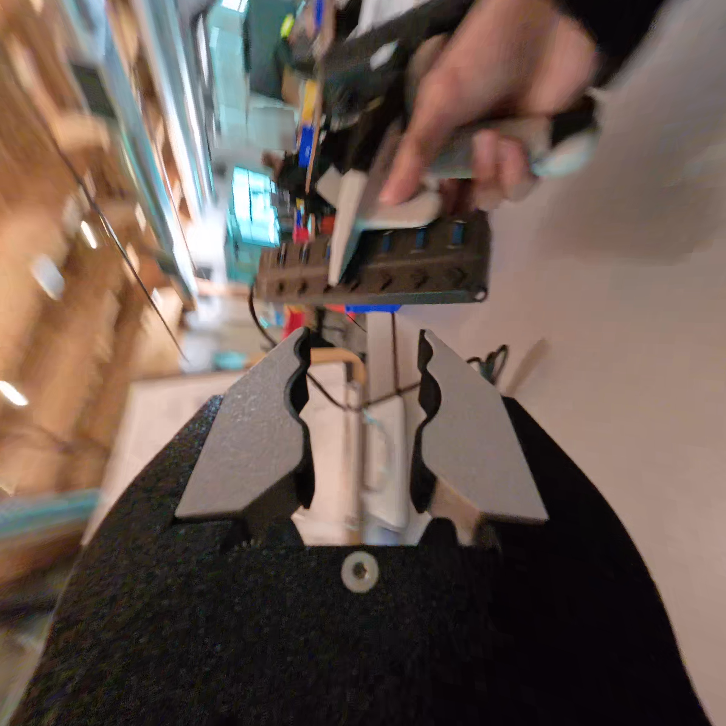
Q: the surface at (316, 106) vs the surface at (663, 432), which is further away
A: the surface at (316, 106)
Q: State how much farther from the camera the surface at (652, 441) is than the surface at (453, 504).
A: approx. 0.126 m
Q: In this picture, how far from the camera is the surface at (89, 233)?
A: approx. 3.734 m
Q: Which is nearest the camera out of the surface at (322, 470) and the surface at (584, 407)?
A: the surface at (584, 407)
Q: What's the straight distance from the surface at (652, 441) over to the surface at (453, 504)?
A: approx. 0.206 m
